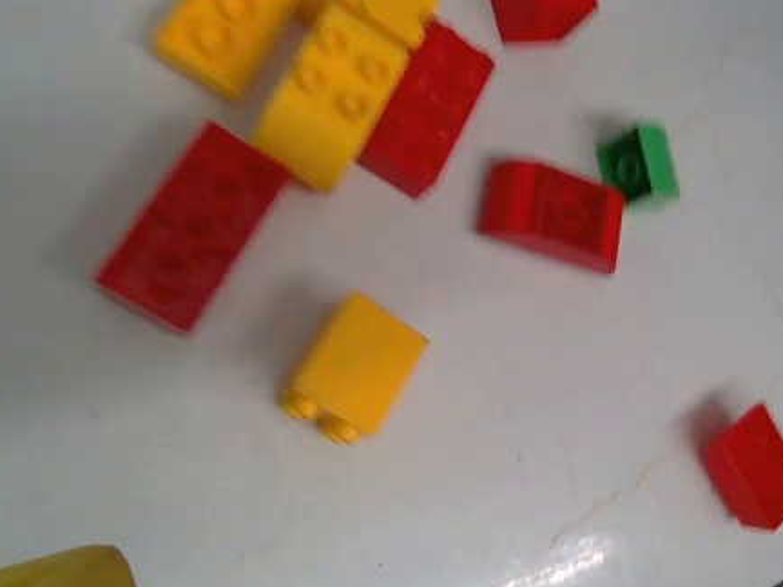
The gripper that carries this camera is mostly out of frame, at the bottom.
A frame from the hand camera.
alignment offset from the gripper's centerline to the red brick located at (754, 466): Right: 117 mm; down: 120 mm
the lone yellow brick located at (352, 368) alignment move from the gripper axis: Left: 43 mm; down: 43 mm
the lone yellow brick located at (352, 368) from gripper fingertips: 144 mm
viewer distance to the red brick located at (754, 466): 307 mm
